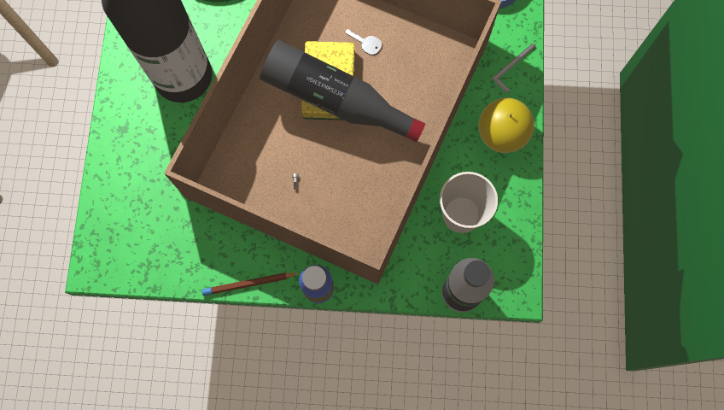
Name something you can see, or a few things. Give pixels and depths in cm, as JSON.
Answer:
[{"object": "key", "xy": [367, 43], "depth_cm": 117.7}, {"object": "bottle", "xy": [468, 284], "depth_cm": 94.8}]

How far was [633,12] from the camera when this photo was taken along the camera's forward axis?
6.785ft

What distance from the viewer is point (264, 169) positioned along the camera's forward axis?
1133 mm

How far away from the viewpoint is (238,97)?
114.8 cm

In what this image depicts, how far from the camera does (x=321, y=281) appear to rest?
1005mm

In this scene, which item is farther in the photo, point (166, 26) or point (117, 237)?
point (117, 237)

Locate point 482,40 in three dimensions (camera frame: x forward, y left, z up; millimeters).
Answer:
(1052, -160, 217)

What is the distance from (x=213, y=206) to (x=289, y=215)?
10.7 cm

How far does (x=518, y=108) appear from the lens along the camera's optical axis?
3.556 feet

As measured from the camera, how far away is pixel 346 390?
1.839m

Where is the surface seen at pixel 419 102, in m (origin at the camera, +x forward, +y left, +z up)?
(1.156, -0.084, 0.148)

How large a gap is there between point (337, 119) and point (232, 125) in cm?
15.2

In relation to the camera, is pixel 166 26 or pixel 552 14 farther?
pixel 552 14

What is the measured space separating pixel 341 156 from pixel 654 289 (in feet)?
2.905

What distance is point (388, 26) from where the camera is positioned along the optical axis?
118.6cm

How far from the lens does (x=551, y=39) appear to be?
2.051 meters

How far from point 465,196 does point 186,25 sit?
440 millimetres

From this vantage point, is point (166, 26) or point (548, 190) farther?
point (548, 190)
